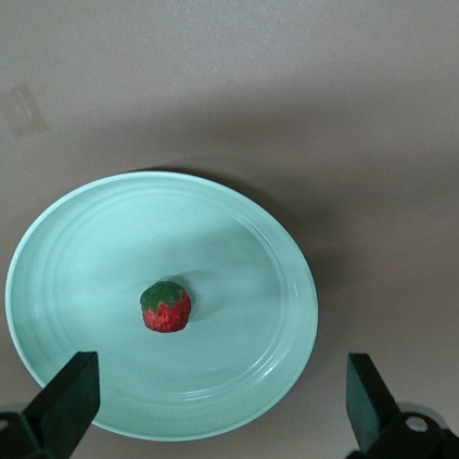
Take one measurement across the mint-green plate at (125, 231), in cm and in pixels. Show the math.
Real size ≈ 19.4 cm
Edge pixels: (40, 216), (285, 393)
Size in pixels = √((285 − 40)² + (393 − 216)²) = 302 px
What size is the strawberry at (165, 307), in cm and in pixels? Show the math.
Real size ≈ 3.1 cm
Edge pixels: (165, 281), (165, 332)
Size in pixels = 332 − 281 = 51 px
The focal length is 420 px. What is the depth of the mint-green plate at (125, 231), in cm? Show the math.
Depth = focal length × real size ÷ size in pixels = 420 × 19.4 ÷ 302 = 27.0 cm
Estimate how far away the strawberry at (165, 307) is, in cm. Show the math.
Depth = focal length × real size ÷ size in pixels = 420 × 3.1 ÷ 51 = 25.5 cm
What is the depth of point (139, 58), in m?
0.245
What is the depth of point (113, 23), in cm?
23.9
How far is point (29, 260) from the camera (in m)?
0.261
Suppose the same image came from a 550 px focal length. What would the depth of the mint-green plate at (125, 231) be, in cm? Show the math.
Depth = focal length × real size ÷ size in pixels = 550 × 19.4 ÷ 302 = 35.3 cm
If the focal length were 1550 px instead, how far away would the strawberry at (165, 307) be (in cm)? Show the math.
Depth = focal length × real size ÷ size in pixels = 1550 × 3.1 ÷ 51 = 94.2 cm
